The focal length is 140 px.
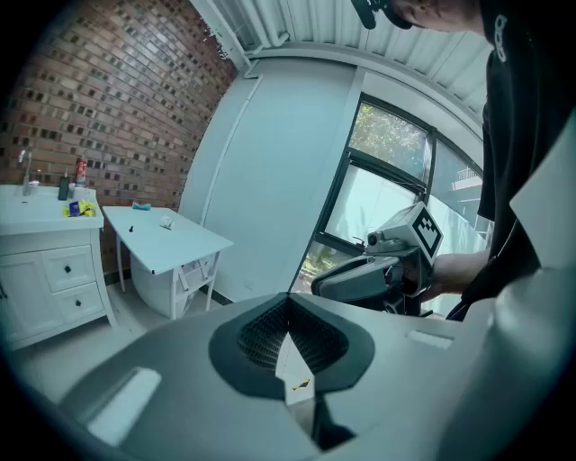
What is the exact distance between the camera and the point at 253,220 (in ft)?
3.532

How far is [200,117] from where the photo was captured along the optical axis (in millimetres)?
987

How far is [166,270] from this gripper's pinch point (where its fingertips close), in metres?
0.566

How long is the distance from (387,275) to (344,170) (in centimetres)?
128.1

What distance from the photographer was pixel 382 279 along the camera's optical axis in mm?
124

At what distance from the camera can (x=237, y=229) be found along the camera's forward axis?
1.113 m

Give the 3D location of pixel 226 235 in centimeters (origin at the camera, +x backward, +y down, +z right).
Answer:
(-114.0, 5.9, -54.1)

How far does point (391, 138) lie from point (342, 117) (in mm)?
674

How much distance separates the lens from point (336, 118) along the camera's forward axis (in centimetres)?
88.1

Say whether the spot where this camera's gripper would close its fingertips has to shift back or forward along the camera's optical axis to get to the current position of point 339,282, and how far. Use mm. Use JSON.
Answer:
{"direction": "forward", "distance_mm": 19}

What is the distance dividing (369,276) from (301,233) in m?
0.876

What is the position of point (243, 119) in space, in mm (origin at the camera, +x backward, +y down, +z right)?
(-1037, -1027, -413)

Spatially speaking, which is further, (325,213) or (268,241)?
(325,213)

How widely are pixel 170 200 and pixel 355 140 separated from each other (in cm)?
195.1

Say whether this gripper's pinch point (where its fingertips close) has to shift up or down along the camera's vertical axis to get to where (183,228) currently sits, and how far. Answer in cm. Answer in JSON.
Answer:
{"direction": "up", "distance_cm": 5.7}

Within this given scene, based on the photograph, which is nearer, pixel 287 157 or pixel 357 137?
pixel 287 157

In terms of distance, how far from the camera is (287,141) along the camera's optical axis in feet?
3.201

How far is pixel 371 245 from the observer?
0.637ft

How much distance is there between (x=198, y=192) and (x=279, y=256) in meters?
1.004

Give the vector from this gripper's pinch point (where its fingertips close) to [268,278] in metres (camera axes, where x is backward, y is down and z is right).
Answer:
(-0.978, 0.364, -0.166)

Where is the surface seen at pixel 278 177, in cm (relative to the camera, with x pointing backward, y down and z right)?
(-101.1, -39.4, -7.0)

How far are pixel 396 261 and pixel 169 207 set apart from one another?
5.554 feet

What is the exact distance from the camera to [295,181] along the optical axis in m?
0.986

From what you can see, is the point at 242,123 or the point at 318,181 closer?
the point at 318,181

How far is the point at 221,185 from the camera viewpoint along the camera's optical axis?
3.664 ft
